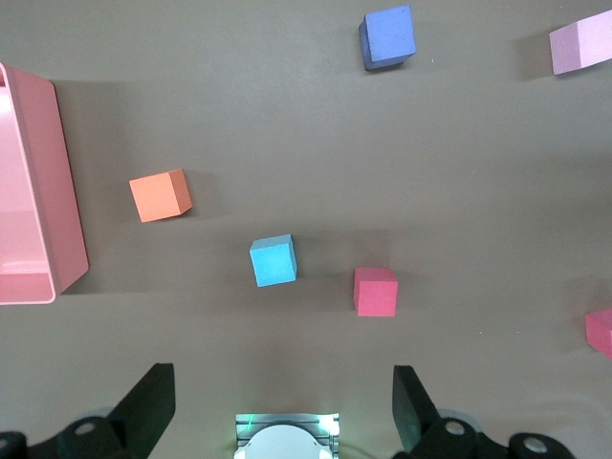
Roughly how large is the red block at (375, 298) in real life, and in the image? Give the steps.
True span ~ 7.8 cm
Edges: (375, 268), (375, 316)
Span in the image = 316 - 268 = 48 px
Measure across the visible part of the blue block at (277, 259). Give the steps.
True span ~ 6.3 cm
Edges: (253, 264), (294, 256)
Span in the image = sqrt((294 - 253)**2 + (264 - 256)**2) = 42 px
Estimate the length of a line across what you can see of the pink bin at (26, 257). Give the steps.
True span ~ 31.7 cm
Edges: (43, 79), (43, 302)
Span in the image = 302 - 79 = 223 px
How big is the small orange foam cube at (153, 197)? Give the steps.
True span ~ 7.8 cm
Edges: (135, 202), (188, 190)
Span in the image = sqrt((188 - 135)**2 + (202 - 190)**2) = 54 px
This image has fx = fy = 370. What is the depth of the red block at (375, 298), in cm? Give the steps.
Distance = focal length * true span / span in the image = 370 * 7.8 / 48 = 60.1 cm
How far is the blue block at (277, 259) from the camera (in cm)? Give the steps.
Distance = focal length * true span / span in the image = 370 * 6.3 / 42 = 55.5 cm
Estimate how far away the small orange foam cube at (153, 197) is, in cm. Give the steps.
Distance = focal length * true span / span in the image = 370 * 7.8 / 54 = 53.4 cm
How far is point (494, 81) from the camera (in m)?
0.55
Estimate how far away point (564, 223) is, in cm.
60.6
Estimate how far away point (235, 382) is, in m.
0.68
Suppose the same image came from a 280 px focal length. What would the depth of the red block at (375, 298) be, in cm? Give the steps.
Distance = focal length * true span / span in the image = 280 * 7.8 / 48 = 45.5 cm
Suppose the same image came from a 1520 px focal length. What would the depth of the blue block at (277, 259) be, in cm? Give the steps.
Distance = focal length * true span / span in the image = 1520 * 6.3 / 42 = 228.0 cm
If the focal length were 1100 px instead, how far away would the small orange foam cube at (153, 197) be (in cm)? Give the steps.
Distance = focal length * true span / span in the image = 1100 * 7.8 / 54 = 158.9 cm
